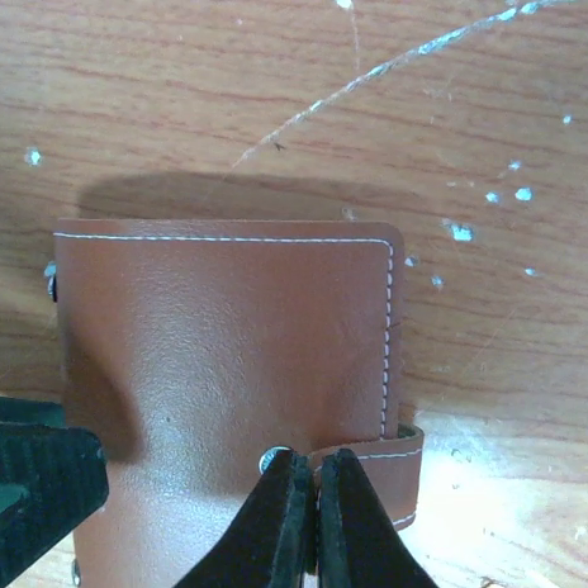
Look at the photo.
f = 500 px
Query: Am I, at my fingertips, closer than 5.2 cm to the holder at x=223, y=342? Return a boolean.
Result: true
